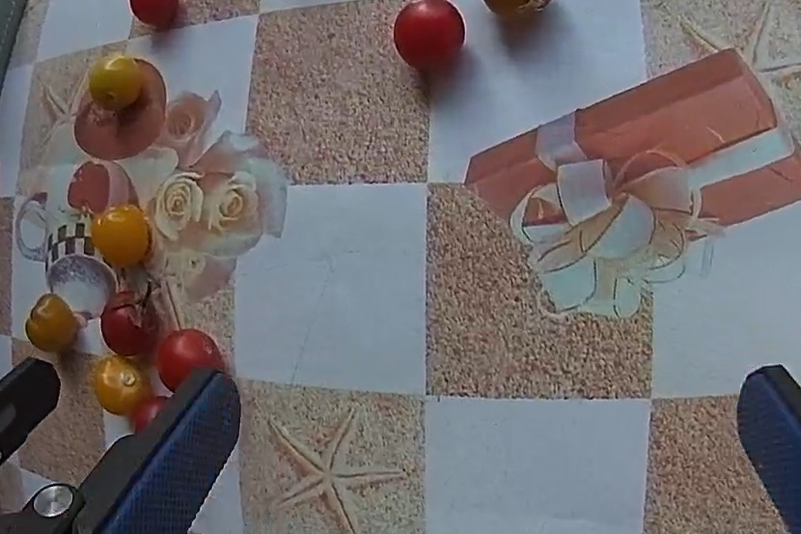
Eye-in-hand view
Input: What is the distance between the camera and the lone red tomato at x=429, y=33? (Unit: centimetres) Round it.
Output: ~17 centimeters.
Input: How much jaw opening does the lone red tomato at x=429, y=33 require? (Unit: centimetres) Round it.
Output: ~2 centimeters.
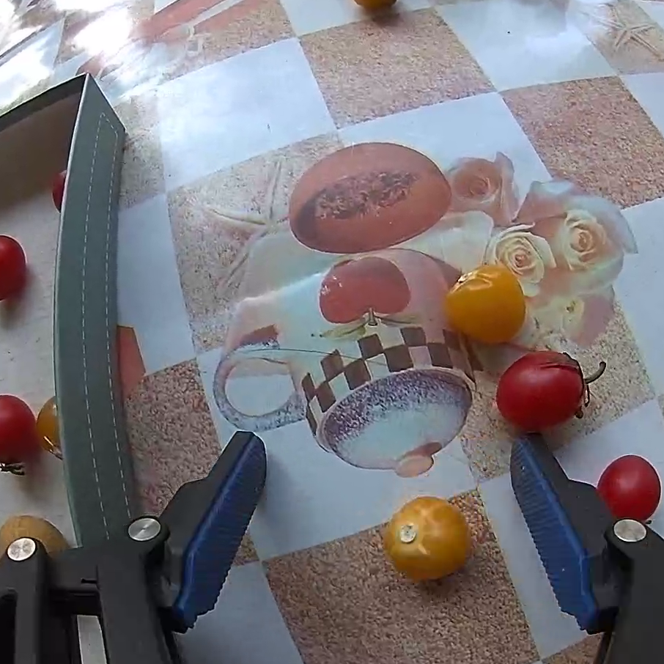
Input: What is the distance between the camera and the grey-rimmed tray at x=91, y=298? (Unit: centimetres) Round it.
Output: ~11 centimeters.
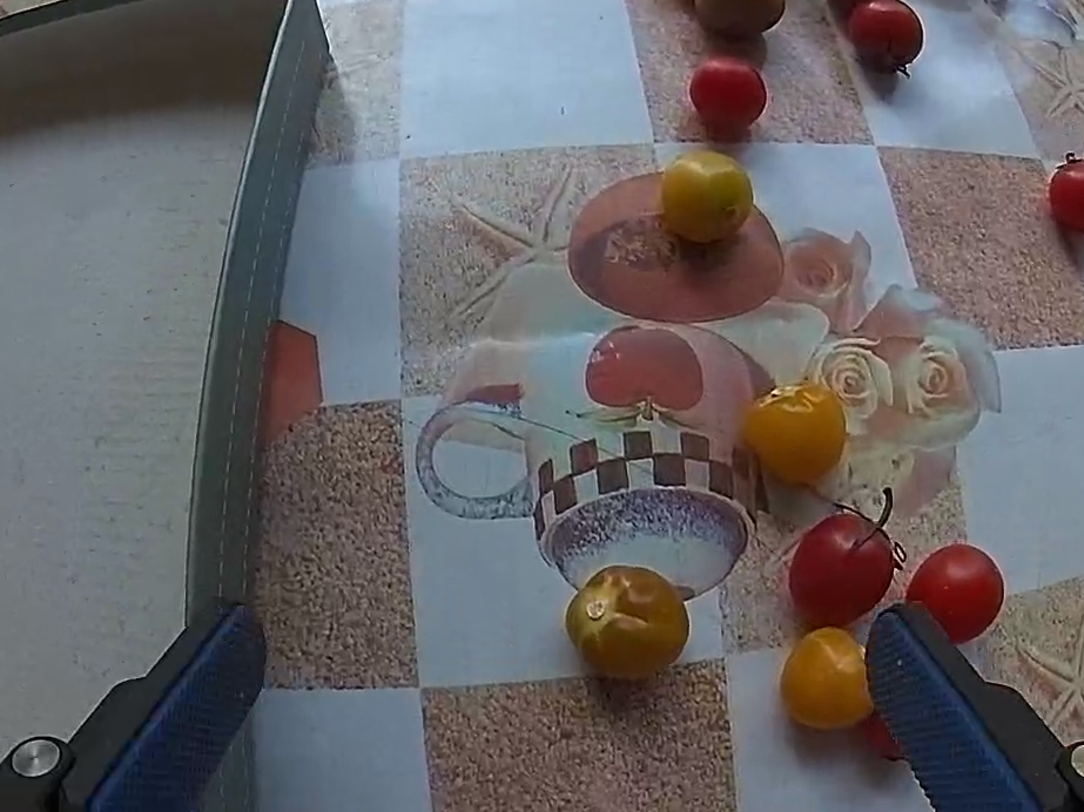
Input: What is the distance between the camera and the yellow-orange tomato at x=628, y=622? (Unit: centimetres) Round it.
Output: ~13 centimeters.
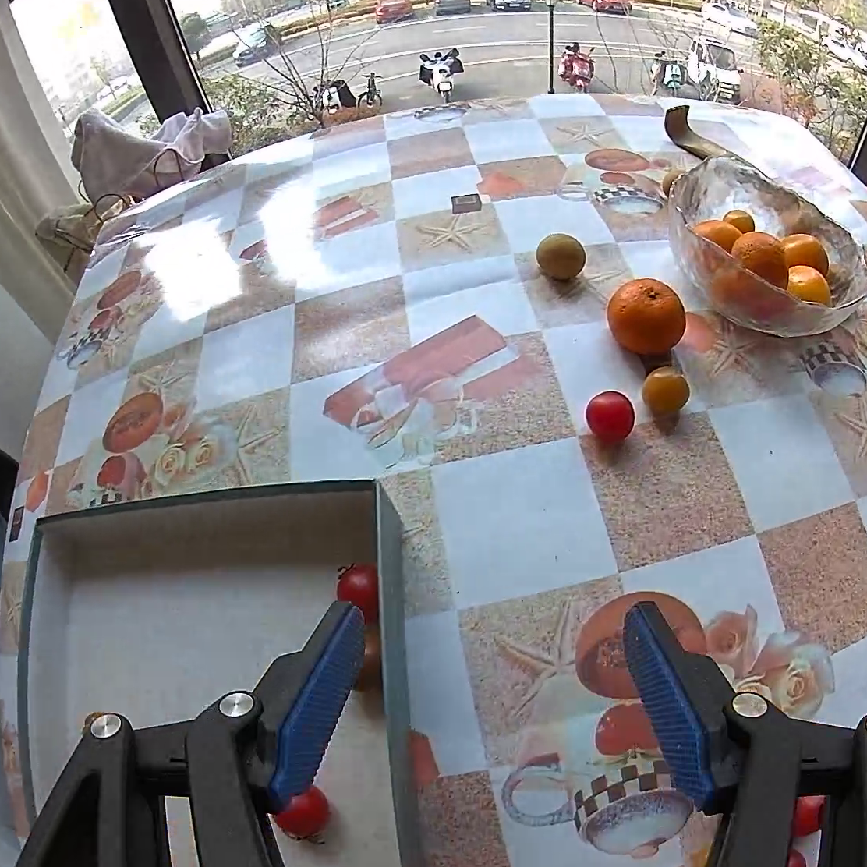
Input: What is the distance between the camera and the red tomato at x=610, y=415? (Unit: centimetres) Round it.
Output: ~20 centimeters.
